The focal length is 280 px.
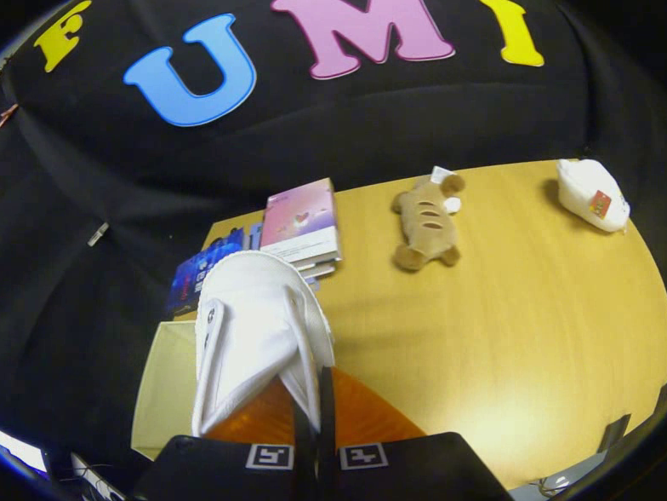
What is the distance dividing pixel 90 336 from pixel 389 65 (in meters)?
1.205

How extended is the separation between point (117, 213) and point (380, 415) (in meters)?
1.048

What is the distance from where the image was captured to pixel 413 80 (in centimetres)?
50.5

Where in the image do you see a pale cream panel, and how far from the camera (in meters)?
(166, 387), 0.343 meters

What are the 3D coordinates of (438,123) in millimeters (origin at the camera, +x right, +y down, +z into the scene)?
(265, -362, 595)

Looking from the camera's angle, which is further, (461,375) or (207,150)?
(207,150)

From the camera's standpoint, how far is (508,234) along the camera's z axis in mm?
458

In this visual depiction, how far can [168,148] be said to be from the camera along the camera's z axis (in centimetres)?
62.4

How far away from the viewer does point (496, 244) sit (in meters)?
0.453

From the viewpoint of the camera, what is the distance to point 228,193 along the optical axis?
0.775 m

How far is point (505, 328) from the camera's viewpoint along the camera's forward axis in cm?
34.9

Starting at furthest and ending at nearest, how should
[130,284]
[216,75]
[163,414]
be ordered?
1. [130,284]
2. [216,75]
3. [163,414]

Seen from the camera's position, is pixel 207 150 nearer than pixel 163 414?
No

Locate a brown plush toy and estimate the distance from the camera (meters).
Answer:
(428, 223), 0.468 meters

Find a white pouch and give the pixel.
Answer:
(593, 194)

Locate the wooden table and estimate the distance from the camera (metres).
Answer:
(532, 327), 0.330 metres

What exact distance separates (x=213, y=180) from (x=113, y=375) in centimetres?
81.4

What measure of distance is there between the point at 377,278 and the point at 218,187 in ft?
1.835

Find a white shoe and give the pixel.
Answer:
(254,331)

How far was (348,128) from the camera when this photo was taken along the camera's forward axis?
0.615 metres

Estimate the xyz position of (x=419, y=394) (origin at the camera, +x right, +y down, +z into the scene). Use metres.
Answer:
(0.126, 0.231, 0.331)

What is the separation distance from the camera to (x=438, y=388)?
327 millimetres
